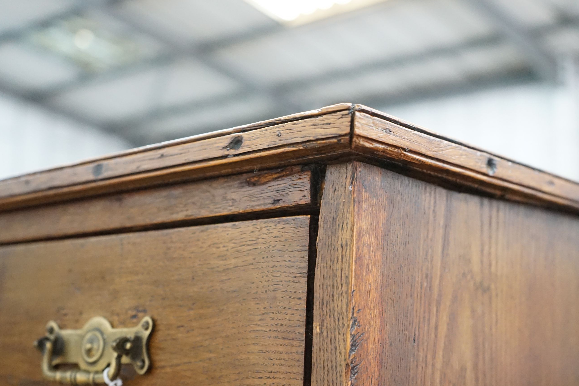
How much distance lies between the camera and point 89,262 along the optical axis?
65 centimetres

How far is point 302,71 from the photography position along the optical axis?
447cm

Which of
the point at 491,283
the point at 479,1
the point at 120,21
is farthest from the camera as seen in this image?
the point at 120,21

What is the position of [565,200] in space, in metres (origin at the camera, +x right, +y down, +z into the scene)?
(0.29, 0.01, 0.64)

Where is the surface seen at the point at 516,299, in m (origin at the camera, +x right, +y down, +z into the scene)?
(0.22, 0.10, 0.59)

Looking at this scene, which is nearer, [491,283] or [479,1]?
[491,283]

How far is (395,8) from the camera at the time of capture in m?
3.55

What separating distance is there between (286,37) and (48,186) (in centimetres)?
347

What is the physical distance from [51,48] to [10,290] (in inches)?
161

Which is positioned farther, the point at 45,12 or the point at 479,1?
the point at 45,12

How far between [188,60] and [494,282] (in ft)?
13.6

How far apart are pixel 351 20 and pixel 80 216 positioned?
3.28 m

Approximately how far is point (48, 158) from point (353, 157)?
5.43 meters

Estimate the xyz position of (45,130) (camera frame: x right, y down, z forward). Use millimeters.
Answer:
(-2153, -549, 5434)

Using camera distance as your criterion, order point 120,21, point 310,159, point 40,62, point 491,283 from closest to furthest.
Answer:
point 310,159 → point 491,283 → point 120,21 → point 40,62

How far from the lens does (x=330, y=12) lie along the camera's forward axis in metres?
3.59

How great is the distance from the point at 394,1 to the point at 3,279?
312 cm

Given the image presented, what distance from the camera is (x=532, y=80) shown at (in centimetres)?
418

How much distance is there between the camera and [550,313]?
2.07 ft

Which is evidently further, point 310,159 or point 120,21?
point 120,21

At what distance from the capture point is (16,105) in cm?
521

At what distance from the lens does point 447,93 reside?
14.9ft

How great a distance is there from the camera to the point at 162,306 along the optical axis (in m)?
0.56
